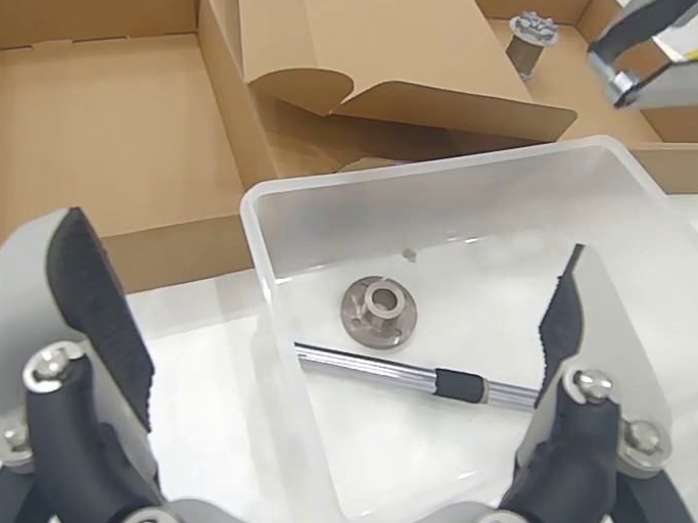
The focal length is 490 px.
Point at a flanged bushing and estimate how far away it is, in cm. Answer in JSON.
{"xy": [379, 306], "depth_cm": 36.2}
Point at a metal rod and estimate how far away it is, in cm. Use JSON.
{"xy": [415, 378], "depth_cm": 33.5}
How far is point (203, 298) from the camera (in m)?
0.36
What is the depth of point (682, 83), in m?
0.17
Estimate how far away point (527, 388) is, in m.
0.35
